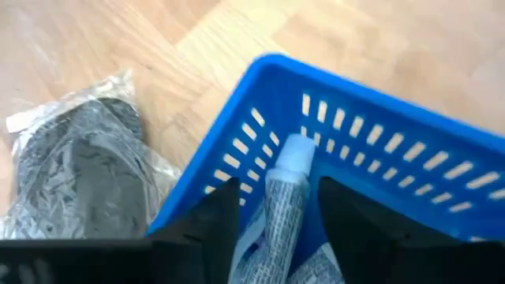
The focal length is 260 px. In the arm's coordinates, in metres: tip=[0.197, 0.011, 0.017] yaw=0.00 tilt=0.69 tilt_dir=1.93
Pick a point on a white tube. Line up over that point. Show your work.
White tube: at (286, 196)
Where the gripper would land: (278, 187)
Error right in the picture ≈ 0.003 m
Error up in the picture ≈ -0.004 m
Picture right, in the arm's axes = (cos(yaw), sin(yaw)) = (cos(0.00), sin(0.00)) = (1.000, 0.000)
Picture up, in the arm's axes = (-sin(yaw), cos(yaw)) = (0.000, 1.000)
Move = error right × picture right + error up × picture up = 0.003 × (1.000, 0.000) + (-0.004) × (0.000, 1.000) = (0.003, -0.004) m
Goal = tip + move = (0.197, 0.011) + (0.003, -0.004) = (0.200, 0.007) m
Length of the move = √(0.003² + (-0.004)²) = 0.005 m
Lined up before moving (within 0.02 m)? 0.005 < 0.02, so yes
